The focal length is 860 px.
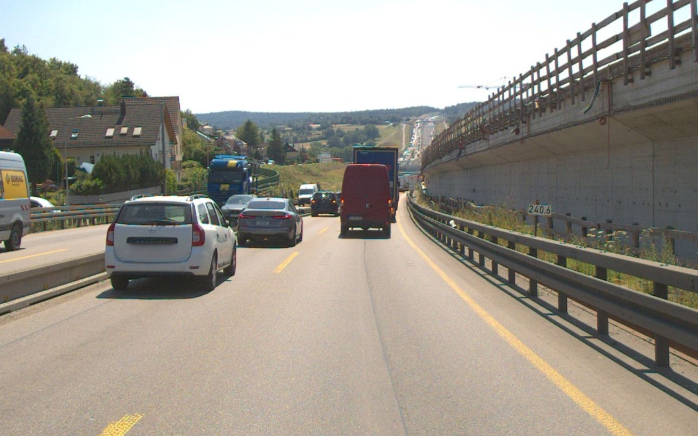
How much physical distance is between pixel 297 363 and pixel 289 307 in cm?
410

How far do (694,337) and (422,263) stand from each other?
13877mm

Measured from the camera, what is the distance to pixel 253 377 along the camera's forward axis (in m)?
7.48

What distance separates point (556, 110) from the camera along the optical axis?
26281 millimetres

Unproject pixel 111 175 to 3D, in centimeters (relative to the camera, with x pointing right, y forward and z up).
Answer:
(-1976, 7179, 339)

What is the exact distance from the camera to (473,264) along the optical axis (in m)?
20.5

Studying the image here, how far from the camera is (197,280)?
46.0 ft

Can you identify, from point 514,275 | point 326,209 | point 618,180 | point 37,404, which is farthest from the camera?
point 326,209

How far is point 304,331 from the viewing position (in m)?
10.0

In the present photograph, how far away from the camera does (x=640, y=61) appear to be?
718 inches

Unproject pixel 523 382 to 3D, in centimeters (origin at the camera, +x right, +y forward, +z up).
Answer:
(150, 740, -135)

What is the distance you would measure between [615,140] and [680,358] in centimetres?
1469

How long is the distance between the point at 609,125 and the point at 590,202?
5.36 m

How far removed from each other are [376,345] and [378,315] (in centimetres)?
243

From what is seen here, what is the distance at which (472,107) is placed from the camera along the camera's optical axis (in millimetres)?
44844

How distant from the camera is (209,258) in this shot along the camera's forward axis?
45.4ft

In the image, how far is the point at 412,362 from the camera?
27.2 ft

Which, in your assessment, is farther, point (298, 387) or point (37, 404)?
point (298, 387)

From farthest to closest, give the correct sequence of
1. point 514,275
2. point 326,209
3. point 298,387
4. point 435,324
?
1. point 326,209
2. point 514,275
3. point 435,324
4. point 298,387

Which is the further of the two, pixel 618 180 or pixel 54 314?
pixel 618 180

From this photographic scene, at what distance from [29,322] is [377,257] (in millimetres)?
12341

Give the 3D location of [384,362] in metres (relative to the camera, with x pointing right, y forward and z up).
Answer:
(0.33, 8.24, -1.32)

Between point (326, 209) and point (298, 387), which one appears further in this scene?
point (326, 209)
